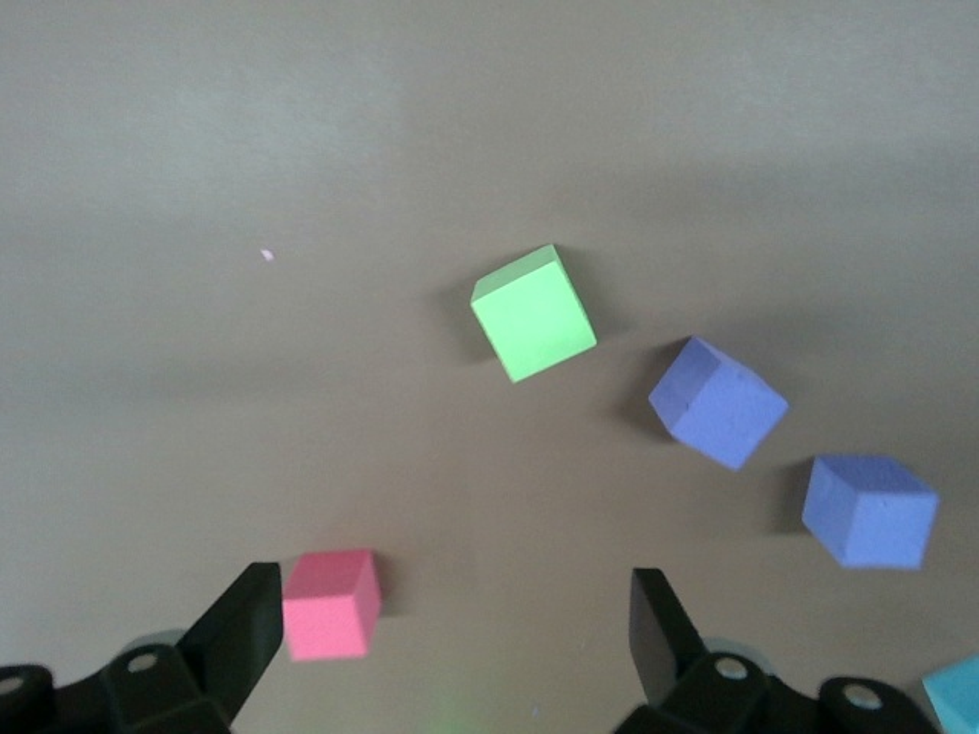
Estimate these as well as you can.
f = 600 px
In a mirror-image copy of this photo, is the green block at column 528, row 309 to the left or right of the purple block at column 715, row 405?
right

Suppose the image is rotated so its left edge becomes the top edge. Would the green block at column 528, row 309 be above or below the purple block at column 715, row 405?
above

